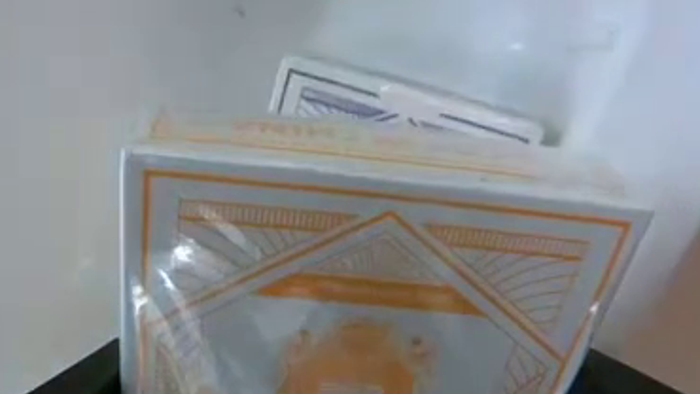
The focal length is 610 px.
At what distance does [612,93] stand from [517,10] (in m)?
0.033

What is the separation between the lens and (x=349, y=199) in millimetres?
76

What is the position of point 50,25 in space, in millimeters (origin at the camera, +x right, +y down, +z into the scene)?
(-90, -51, 178)

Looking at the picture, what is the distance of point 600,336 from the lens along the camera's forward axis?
0.188 metres

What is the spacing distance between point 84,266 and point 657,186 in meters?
0.174

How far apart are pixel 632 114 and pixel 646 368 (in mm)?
75

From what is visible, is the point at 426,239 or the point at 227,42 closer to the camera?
the point at 426,239

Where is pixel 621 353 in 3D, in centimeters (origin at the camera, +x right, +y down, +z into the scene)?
(7.9, 4.6, 18.8)

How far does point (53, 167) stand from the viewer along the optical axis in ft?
0.620

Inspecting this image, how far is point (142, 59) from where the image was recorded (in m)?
0.178

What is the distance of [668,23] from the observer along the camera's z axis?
0.545ft

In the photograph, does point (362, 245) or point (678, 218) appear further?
point (678, 218)

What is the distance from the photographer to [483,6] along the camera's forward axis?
6.61 inches

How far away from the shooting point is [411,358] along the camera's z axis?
86 mm

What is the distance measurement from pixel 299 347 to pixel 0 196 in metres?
0.157

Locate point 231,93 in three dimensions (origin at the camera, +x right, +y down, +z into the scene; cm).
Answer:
(-3.5, -3.0, 17.9)

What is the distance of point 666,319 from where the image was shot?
0.184m

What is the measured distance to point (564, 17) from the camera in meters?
0.167

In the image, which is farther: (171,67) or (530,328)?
(171,67)

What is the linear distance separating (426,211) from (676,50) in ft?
0.394
